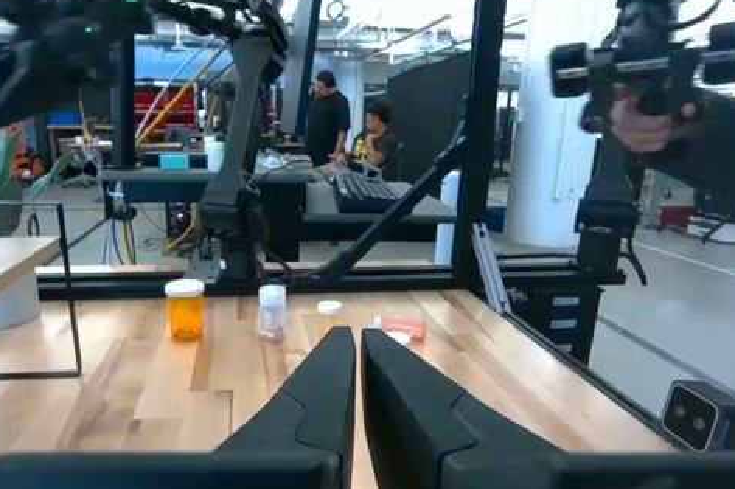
Tell me whether the jaws would still fall short of the small bottle at pixel <278, 326> once pushed 10cm along their axis.
(a) No (b) Yes
=> (b) Yes
Tell me whether the jaws would still fall short of the yellow medicine bottle at pixel <185, 289> once pushed 14cm along their axis.
(a) No (b) Yes
=> (b) Yes
The yellow medicine bottle at pixel <185, 289> sideways from the fingers: how far?
(a) 13.3cm to the left (b) 13.3cm to the right
=> (a) 13.3cm to the left
In which lateral direction, left or right, does the small bottle at pixel <278, 326> sit relative to the gripper?
(a) right (b) left
=> (b) left
